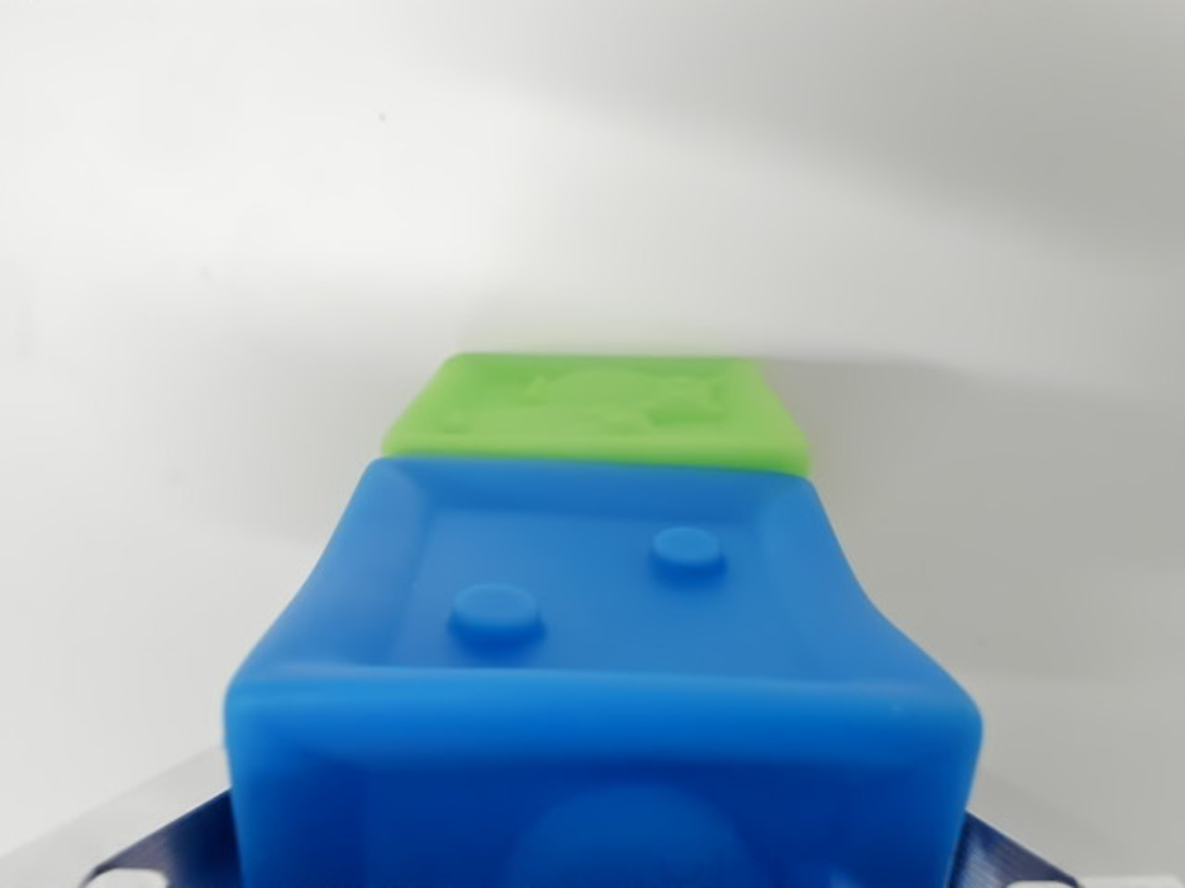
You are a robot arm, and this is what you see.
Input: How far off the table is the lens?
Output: 16.3 cm.
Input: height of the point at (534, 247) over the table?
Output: 0.0 cm.
